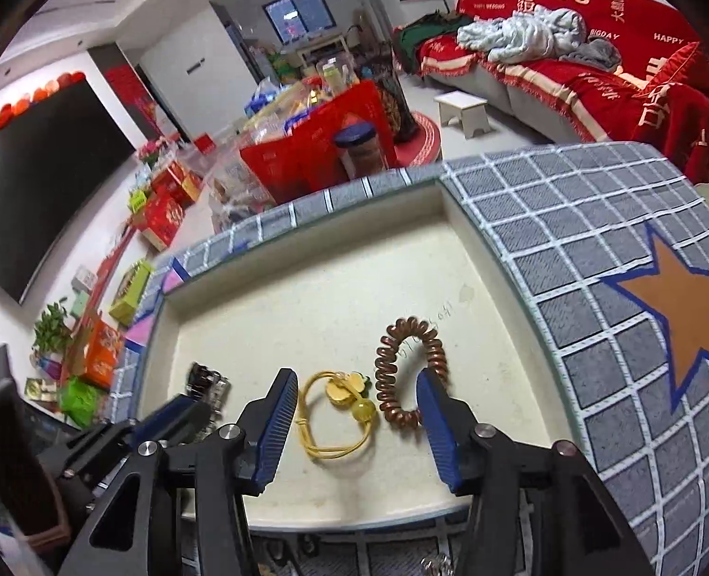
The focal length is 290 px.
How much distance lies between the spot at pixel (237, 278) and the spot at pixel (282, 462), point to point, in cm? 16.5
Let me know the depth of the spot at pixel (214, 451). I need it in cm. 6.3
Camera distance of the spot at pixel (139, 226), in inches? 65.1
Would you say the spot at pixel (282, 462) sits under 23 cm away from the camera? yes
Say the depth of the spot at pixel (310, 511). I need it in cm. 12.6
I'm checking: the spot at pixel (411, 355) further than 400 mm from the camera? no
